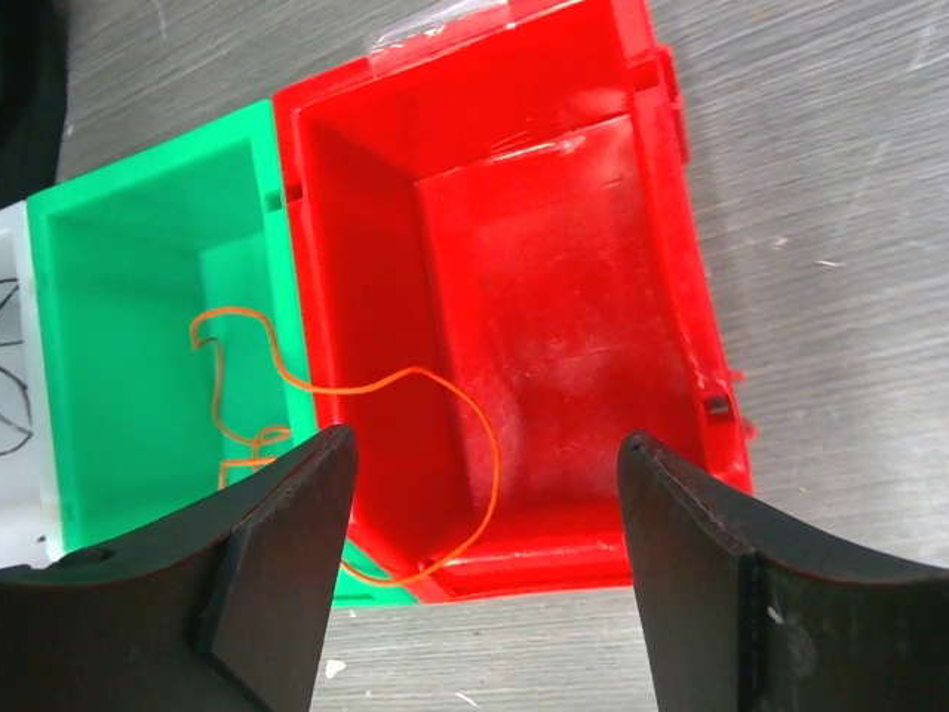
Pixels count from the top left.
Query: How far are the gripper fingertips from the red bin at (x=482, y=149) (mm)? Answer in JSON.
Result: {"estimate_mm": 145}
